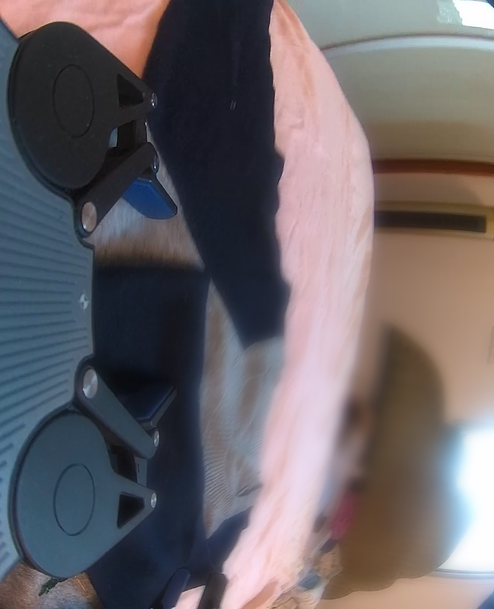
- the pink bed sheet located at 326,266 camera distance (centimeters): 29.8
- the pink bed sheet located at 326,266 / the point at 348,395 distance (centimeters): 103.8
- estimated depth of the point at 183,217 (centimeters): 14.6
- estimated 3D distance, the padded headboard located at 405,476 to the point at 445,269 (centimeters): 98.8
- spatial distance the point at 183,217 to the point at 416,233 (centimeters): 106.5
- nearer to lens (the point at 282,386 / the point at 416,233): point at 282,386
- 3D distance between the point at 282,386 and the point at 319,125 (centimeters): 27.1
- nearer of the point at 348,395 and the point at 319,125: point at 319,125
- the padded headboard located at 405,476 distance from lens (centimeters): 100.2
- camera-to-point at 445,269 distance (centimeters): 97.7
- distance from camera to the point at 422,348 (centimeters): 103.9
